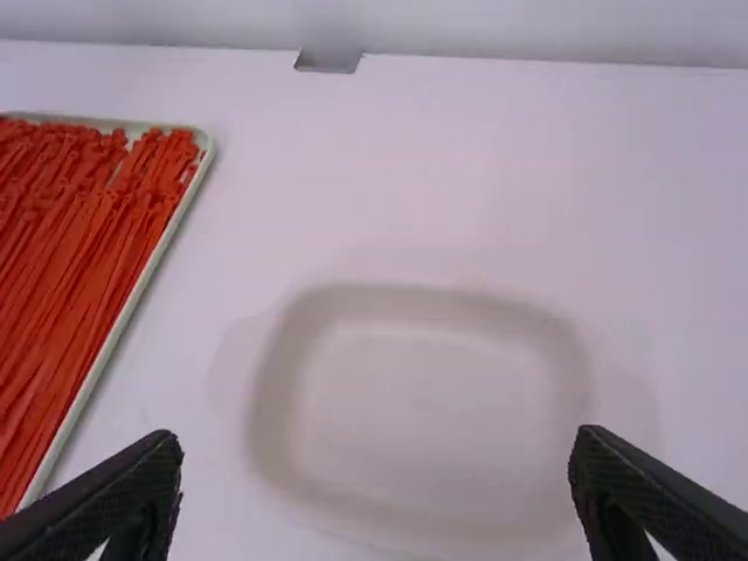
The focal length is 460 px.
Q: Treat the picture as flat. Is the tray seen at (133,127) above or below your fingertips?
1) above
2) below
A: 1) above
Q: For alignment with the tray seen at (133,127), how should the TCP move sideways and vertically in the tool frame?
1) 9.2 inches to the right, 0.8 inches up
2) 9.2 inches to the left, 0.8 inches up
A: 2) 9.2 inches to the left, 0.8 inches up
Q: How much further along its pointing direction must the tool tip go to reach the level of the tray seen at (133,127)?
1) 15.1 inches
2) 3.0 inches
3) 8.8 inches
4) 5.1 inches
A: 1) 15.1 inches
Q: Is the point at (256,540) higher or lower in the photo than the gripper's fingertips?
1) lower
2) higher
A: 1) lower
